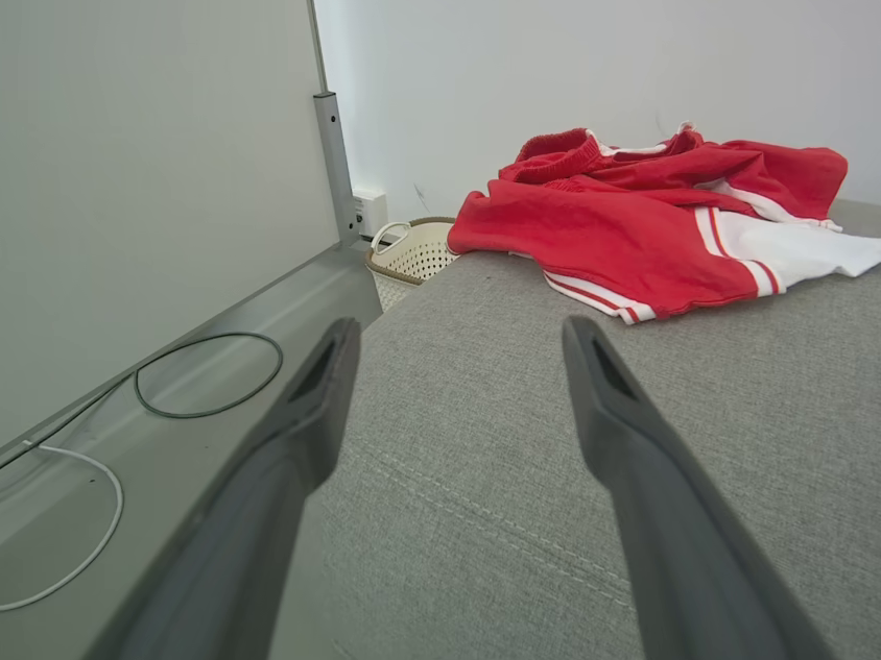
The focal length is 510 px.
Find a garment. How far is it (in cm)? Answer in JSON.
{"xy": [670, 227], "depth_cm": 32.2}
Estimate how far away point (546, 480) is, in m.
0.222
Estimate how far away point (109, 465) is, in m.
0.613
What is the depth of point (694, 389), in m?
0.254
